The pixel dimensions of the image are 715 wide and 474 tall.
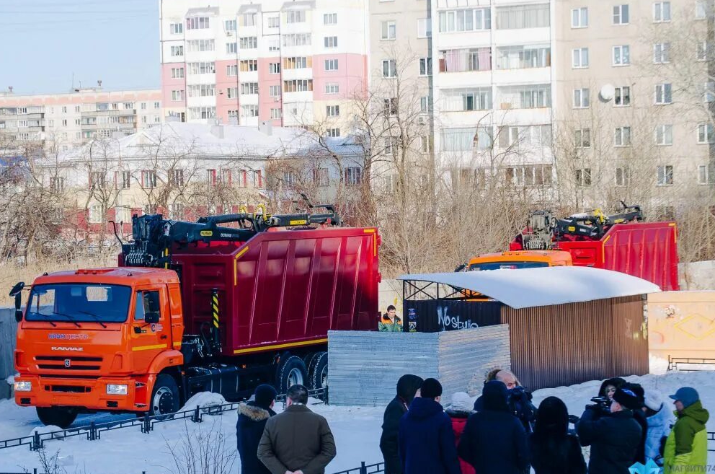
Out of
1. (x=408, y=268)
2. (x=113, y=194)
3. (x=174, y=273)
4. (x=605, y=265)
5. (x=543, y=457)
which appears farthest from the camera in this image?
(x=113, y=194)

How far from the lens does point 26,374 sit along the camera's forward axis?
16067 millimetres

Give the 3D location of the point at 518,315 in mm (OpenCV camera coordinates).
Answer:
(2822, 1377, 18663)

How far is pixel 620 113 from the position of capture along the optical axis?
5927cm

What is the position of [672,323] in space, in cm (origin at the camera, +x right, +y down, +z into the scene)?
(743, 204, 2510)

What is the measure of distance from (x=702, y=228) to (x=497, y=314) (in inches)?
1173

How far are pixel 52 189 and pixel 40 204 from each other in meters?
3.17

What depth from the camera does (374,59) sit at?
69.5 m

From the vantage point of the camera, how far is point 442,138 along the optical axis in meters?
53.7

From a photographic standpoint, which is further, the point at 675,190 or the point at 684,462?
the point at 675,190

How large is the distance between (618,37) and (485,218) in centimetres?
3128

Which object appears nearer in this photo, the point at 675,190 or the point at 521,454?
the point at 521,454

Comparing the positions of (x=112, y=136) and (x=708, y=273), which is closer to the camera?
(x=708, y=273)

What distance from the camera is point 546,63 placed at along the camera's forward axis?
2470 inches

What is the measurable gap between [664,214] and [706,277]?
25.8 ft

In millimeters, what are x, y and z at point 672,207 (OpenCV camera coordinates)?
(14007, -1316, 47468)

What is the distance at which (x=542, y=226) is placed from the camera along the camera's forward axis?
27.8 m

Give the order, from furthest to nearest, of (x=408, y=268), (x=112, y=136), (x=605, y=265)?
1. (x=112, y=136)
2. (x=408, y=268)
3. (x=605, y=265)

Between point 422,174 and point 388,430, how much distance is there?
96.8 ft

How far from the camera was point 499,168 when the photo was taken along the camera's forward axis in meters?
41.0

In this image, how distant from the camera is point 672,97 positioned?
61.8 m

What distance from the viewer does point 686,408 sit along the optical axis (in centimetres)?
876

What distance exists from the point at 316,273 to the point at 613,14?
49.3 meters
